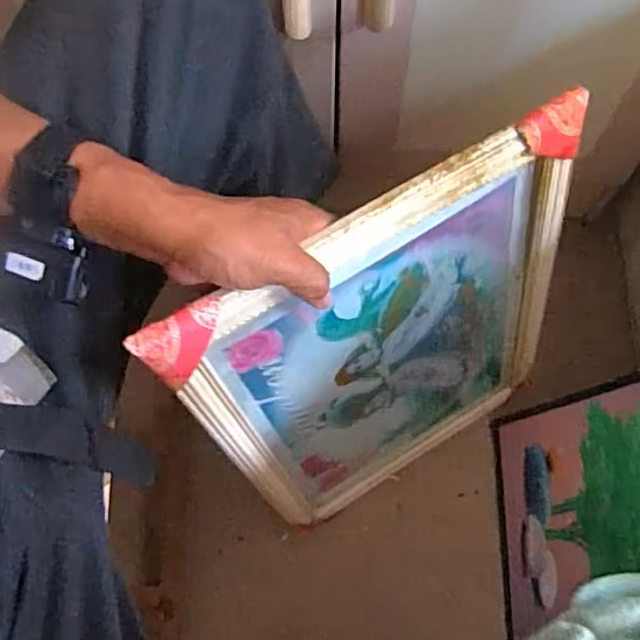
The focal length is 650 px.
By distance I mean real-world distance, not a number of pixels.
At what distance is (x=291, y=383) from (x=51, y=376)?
0.192 m

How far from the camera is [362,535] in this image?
860 millimetres

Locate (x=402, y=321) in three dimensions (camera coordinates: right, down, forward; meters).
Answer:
(0.071, 0.002, 0.570)

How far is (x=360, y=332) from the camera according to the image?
546mm

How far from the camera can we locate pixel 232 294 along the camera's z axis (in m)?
0.425

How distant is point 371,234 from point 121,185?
0.551ft

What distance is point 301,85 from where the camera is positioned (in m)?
0.691

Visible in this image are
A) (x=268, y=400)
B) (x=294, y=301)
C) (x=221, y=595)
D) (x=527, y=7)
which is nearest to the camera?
(x=294, y=301)

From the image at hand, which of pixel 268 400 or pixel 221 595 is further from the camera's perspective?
pixel 221 595

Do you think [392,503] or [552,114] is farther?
[392,503]

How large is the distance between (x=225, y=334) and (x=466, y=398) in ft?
1.386

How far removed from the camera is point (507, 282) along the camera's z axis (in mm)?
625

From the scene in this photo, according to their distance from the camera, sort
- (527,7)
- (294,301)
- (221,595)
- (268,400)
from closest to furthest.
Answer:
(294,301) < (268,400) < (527,7) < (221,595)

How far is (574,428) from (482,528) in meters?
0.183

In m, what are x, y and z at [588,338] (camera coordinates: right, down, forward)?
(0.385, 0.026, 0.939)

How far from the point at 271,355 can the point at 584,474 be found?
419 mm

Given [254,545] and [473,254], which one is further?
[254,545]

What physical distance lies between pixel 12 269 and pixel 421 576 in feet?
2.077

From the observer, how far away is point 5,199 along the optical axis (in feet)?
1.306

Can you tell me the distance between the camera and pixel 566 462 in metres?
0.762

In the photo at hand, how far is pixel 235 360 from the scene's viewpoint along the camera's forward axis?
19.15 inches

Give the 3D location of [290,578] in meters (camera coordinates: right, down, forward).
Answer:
(-0.038, 0.329, 0.831)

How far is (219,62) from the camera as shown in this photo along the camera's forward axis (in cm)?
48.6
